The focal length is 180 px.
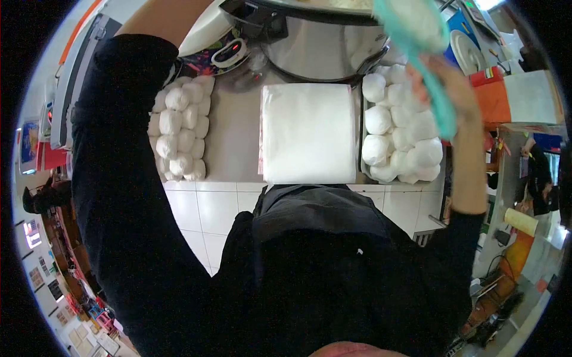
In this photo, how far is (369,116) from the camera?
45.3 centimetres

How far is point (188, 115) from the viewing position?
42.9 centimetres

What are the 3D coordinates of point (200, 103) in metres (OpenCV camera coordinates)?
(-0.274, -0.236, 0.454)

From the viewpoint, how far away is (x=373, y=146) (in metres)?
0.44

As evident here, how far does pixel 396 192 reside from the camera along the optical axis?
1.34m

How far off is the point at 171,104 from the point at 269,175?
36.7cm

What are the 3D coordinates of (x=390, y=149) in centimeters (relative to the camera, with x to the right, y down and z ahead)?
(27.0, -9.4, 45.0)

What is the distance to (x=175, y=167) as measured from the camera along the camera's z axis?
1.519ft

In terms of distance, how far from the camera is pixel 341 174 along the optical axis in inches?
20.19

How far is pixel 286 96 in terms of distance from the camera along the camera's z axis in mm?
488

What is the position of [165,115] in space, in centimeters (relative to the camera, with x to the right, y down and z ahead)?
(-36.1, -19.5, 40.1)

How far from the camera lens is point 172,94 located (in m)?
0.39

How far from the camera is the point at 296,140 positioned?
511 mm
